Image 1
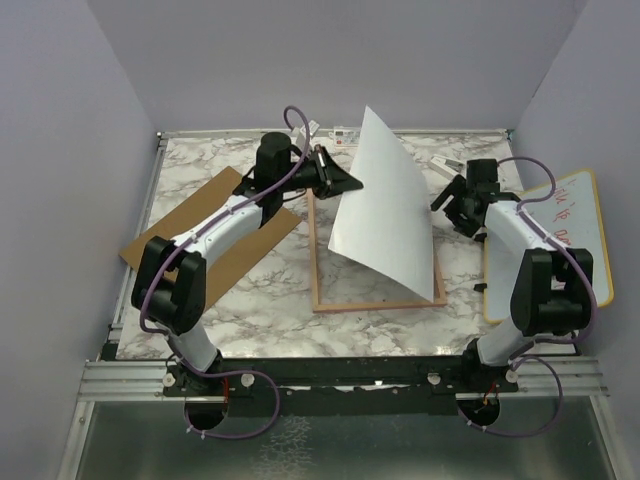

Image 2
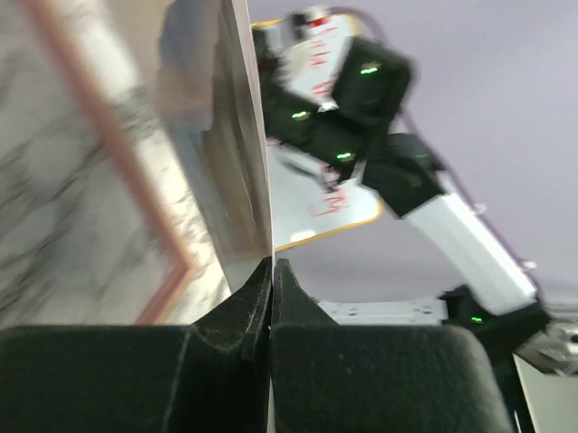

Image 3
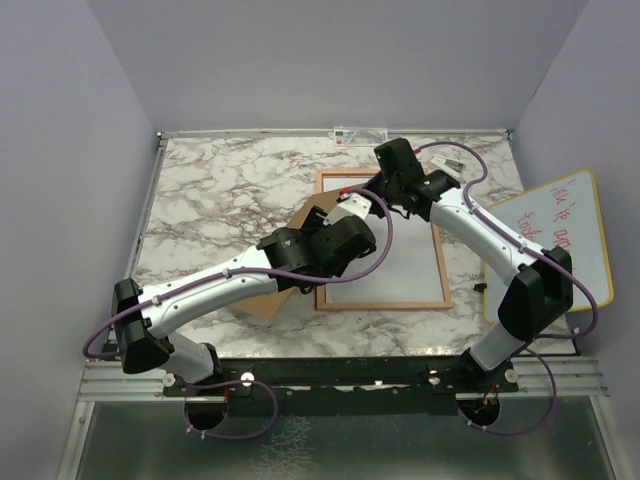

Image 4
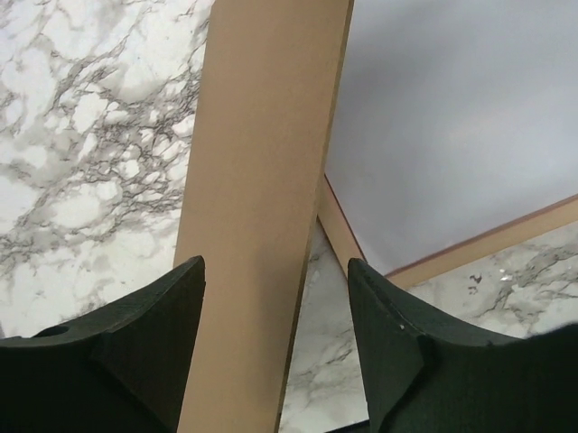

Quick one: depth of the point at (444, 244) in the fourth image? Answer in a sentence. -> The scene depth at the point at (444, 244) in the fourth image is 0.332 m.
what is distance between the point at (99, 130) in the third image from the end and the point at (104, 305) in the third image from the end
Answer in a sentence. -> A string stretched from the point at (99, 130) in the third image from the end to the point at (104, 305) in the third image from the end would measure 0.189 m.
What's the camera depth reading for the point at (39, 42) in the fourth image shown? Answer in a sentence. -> The camera sees the point at (39, 42) in the fourth image shown at a depth of 0.461 m.
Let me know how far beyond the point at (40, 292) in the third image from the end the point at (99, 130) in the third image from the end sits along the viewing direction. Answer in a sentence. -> Subtracting the depth of the point at (40, 292) in the third image from the end from that of the point at (99, 130) in the third image from the end gives 0.074 m.
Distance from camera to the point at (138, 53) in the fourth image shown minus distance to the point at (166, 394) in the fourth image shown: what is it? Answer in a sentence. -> The depth of the point at (138, 53) in the fourth image shown exceeds that of the point at (166, 394) in the fourth image shown by 0.321 m.
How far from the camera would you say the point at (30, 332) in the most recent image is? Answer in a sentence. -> The depth of the point at (30, 332) in the most recent image is 0.478 m.
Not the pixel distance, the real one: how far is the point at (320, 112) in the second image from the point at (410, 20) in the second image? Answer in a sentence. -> Measured point to point, the point at (320, 112) in the second image and the point at (410, 20) in the second image are 0.336 m apart.
